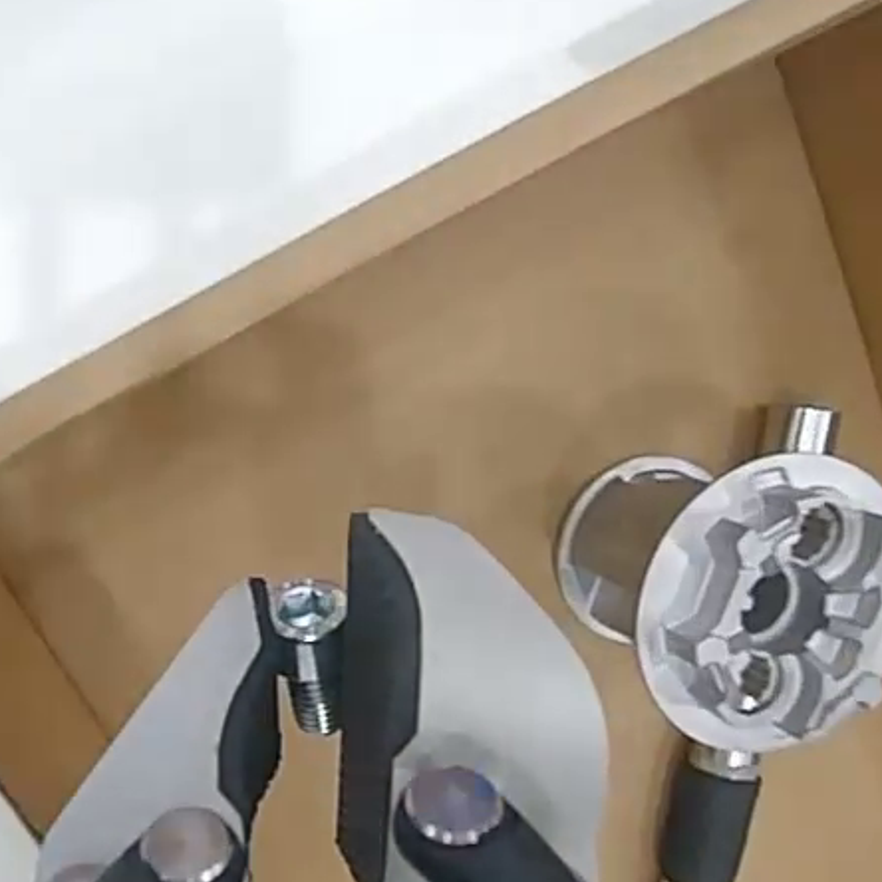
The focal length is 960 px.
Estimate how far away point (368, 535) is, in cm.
11.7
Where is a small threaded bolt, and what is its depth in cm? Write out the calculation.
Position in the image: (304, 604)
Opposite edges: (308, 579), (308, 734)
Apparent size = 734 - 579 = 155 px
Real size ≈ 1.9 cm
Distance = focal length × real size / apparent size = 960 × 1.9 / 155 = 11.8 cm
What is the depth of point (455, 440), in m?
0.22
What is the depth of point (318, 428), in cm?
21.3
